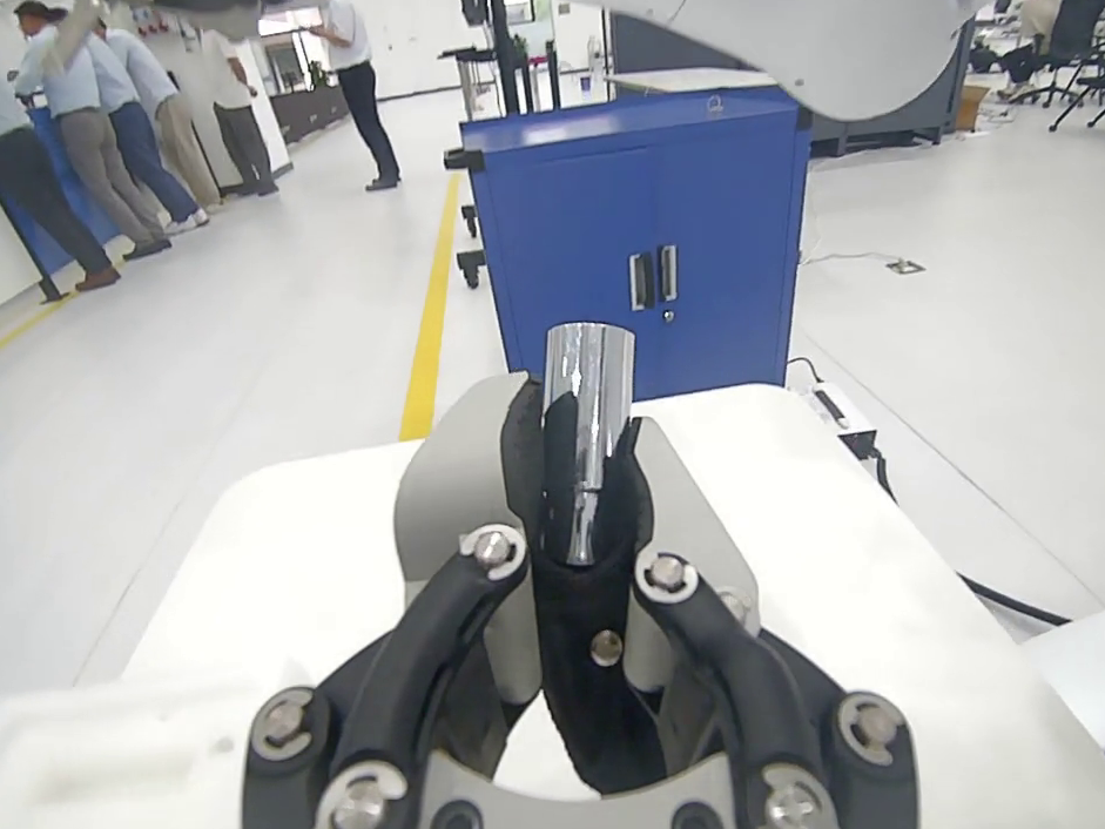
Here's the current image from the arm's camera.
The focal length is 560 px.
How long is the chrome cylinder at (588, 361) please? 5.1cm
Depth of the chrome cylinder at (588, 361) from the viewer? 11.7cm
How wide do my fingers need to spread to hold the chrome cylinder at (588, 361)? 1.4cm
